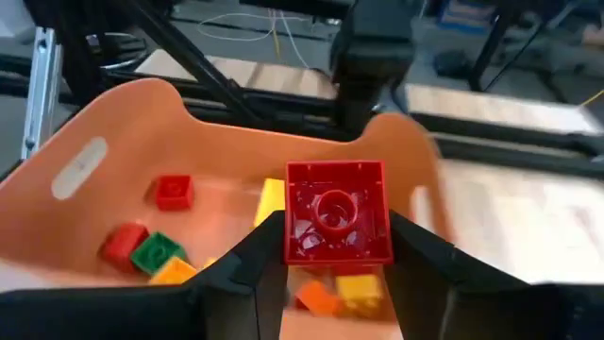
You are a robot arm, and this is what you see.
How far off is point (166,117) from whoever took this picture (centimeters)?
29.6 centimetres.
I'd like the distance from the camera to the small red block at pixel (339,225). Report lengths in centimeters.
9.5 centimetres.
What's the straight distance from point (507,243) over to point (71,45) (centimeters)?
54.9 centimetres.
Please tell me whether point (463,187) or point (552,138) is farther from the camera.
Point (552,138).
Depth of point (441,147) from the viewer (centimeters)?
41.8 centimetres.
What's the straight distance from the small red block at pixel (339,225) over to point (441,147) (centimeters)?
36.9 centimetres.
